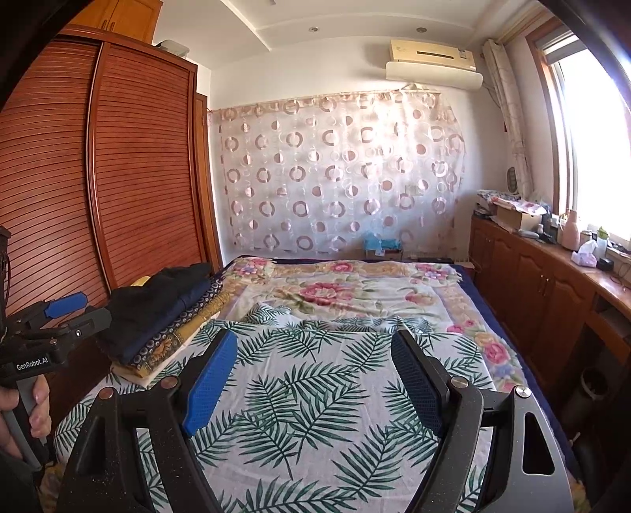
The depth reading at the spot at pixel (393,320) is 0.855 m.
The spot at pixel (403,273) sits 1.270 m from the camera.
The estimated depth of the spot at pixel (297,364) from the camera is 0.341 m.
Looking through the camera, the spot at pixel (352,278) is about 1.264 m away.
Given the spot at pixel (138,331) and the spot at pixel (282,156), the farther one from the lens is the spot at pixel (282,156).
